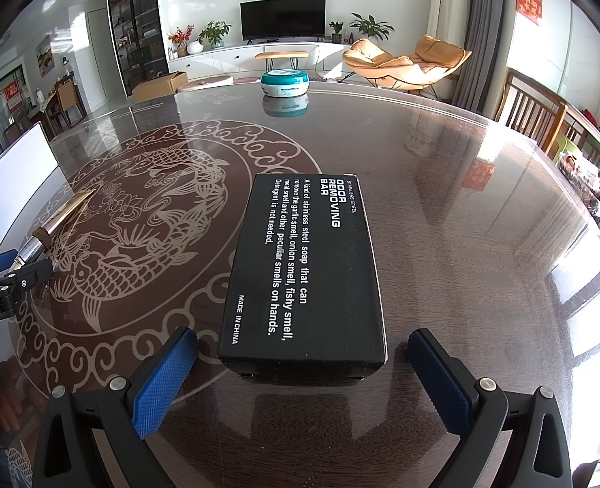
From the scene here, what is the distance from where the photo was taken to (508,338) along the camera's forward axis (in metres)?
0.109

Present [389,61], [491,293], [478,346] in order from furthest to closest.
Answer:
[389,61]
[491,293]
[478,346]

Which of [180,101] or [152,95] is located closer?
[180,101]

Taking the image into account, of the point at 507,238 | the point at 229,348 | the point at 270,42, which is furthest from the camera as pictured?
the point at 270,42

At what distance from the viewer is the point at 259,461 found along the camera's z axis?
7.8 centimetres

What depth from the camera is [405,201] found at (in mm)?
187

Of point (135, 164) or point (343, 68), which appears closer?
point (135, 164)

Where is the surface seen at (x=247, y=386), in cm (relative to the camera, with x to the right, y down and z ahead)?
(-2.5, 6.8, 10.2)

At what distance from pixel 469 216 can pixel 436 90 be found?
371.1cm

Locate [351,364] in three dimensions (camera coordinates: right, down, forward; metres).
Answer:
(0.018, 0.042, 0.078)

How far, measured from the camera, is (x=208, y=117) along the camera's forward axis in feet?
1.024

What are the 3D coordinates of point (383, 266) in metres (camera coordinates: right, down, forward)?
(0.051, 0.014, 0.147)

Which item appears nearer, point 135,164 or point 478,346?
point 478,346

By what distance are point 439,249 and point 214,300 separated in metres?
0.151

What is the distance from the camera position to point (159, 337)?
115mm

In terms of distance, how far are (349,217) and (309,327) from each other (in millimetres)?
60

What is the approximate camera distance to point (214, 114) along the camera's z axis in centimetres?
31.8

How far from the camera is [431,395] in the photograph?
76mm

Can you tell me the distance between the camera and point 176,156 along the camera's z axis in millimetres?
238

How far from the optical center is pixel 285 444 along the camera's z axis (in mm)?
85

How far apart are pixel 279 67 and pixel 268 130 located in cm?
264.2

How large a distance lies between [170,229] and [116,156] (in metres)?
0.221

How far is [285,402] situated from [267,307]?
49 millimetres
